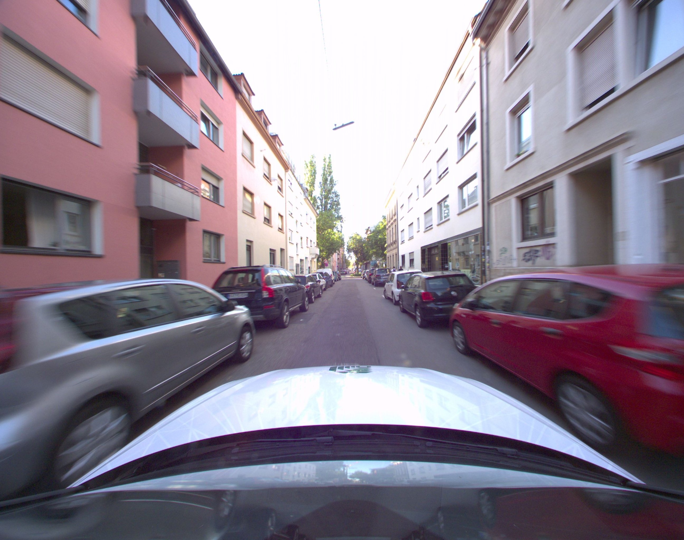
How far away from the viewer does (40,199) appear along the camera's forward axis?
692 cm

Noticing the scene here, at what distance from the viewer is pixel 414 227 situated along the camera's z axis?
23.1 meters

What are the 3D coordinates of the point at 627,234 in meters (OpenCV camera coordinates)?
(5.79, -0.70, 5.29)

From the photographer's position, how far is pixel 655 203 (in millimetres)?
4967

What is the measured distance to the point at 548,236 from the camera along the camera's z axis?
24.9ft

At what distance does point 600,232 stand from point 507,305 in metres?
5.70

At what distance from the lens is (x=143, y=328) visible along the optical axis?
2485 mm

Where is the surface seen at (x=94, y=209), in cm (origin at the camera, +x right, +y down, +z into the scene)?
(-635, -147, 644)

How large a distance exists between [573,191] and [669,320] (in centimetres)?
619

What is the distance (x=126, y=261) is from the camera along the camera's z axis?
23.1 ft

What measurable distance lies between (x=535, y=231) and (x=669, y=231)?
3579 mm

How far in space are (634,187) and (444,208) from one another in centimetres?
1105

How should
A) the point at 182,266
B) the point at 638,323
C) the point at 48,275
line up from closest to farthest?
the point at 638,323 < the point at 48,275 < the point at 182,266

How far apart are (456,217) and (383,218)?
34.1 m

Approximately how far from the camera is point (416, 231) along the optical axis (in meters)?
22.5

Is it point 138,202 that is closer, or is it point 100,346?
point 100,346

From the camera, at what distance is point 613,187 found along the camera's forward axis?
550cm

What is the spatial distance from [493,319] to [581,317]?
127cm

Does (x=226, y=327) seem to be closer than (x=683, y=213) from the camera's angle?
Yes

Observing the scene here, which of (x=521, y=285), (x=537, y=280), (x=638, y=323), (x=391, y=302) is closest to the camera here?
(x=638, y=323)

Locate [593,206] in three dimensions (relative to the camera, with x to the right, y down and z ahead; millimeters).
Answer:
(6476, -1606, 6710)

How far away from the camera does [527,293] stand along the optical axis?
10.6 ft

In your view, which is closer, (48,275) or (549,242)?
(48,275)
